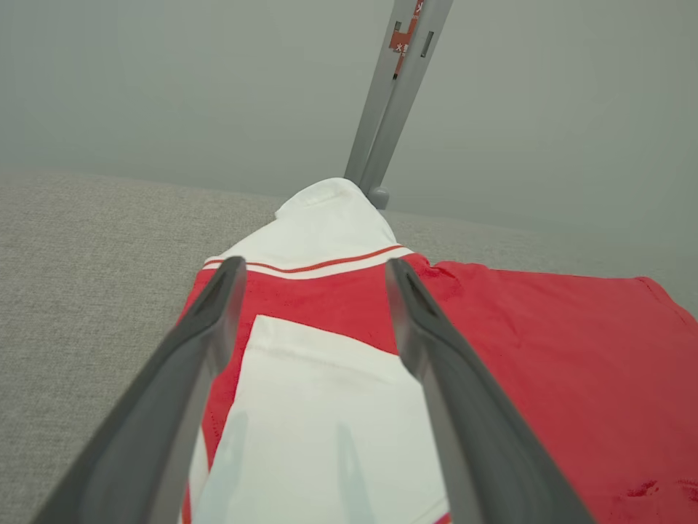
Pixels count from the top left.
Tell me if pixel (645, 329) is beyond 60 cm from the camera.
no
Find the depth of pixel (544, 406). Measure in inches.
8.5 in
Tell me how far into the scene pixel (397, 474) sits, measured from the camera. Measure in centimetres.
16.1 cm
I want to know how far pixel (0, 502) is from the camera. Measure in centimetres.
11.2 cm
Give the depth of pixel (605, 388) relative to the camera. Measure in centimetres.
24.3 cm
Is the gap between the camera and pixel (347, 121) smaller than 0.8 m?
yes
